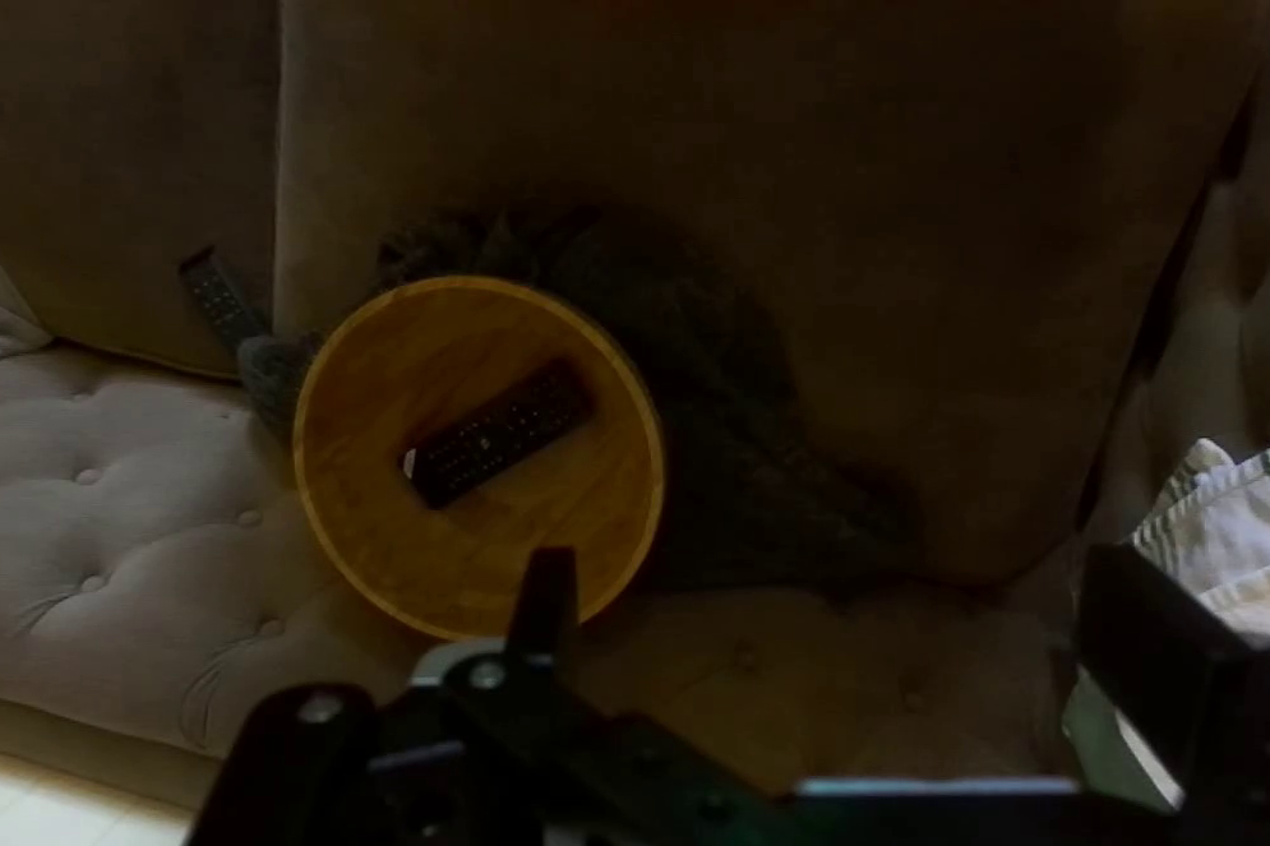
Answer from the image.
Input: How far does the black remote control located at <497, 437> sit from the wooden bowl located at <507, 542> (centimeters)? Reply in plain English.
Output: The distance from the wooden bowl located at <507, 542> to the black remote control located at <497, 437> is 9.3 cm.
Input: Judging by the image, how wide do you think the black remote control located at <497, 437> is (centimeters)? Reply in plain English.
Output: The estimated width of the black remote control located at <497, 437> is 5.7 cm.
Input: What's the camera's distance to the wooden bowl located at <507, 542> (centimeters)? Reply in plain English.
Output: Measured from the camera, the wooden bowl located at <507, 542> is 80.1 cm away.
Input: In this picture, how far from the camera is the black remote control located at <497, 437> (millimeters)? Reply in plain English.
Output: The black remote control located at <497, 437> appears at a camera distance of 778 mm.
